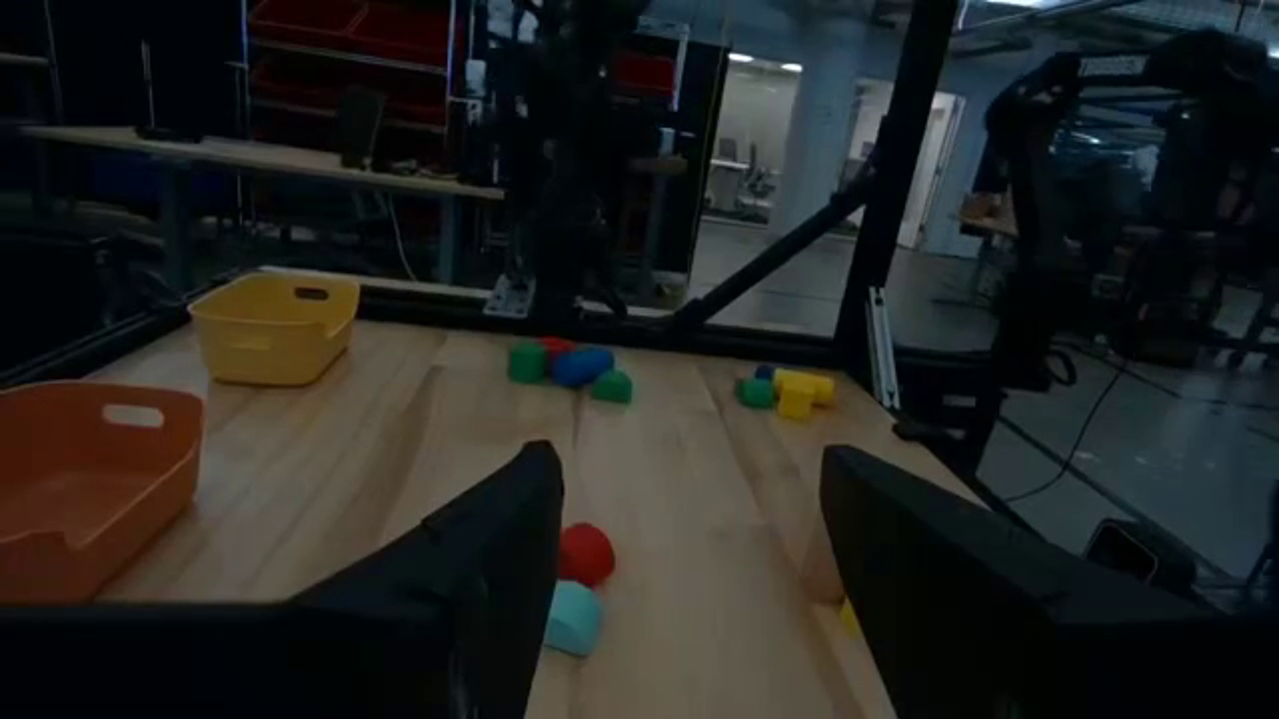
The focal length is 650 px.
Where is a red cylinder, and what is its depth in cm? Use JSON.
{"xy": [588, 562], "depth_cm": 36.2}
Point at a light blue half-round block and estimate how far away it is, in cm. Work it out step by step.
Position in the image: (574, 602)
Opposite edges: (568, 651), (581, 586)
Size in the image = sqrt((581 - 568)^2 + (651 - 586)^2) = 66 px
True size ≈ 3.1 cm
Depth = focal length * true size / size in the image = 650 * 3.1 / 66 = 30.5 cm
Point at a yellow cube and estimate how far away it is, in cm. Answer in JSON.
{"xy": [796, 390], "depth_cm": 64.7}
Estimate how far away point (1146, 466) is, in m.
2.88
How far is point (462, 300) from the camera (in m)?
0.79
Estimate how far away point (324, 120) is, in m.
3.40
